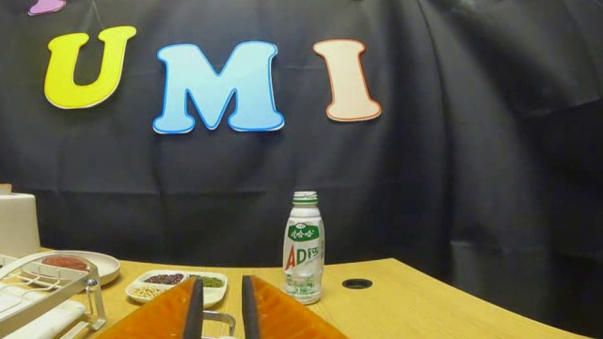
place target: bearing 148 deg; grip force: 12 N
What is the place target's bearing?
148 degrees
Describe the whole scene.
A light wooden table holds a white bottle with a green label, a white divided dish of what look like grains or beans, a round plate and a white wire rack at the left. Behind it hangs a black curtain with large letters in yellow, blue and peach. The orange and black gripper fingers reach in from the bottom edge.
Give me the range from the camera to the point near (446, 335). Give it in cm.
around 27.1 centimetres
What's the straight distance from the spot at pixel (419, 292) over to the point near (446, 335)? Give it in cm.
around 16.8 centimetres
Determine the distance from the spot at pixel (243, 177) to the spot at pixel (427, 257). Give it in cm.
around 58.7 centimetres
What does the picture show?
A wooden table with a white bottle, a divided dish of grains or beans, a plate and a white rack, in front of a black curtain with colorful letters.
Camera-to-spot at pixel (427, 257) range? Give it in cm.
around 81.2 centimetres
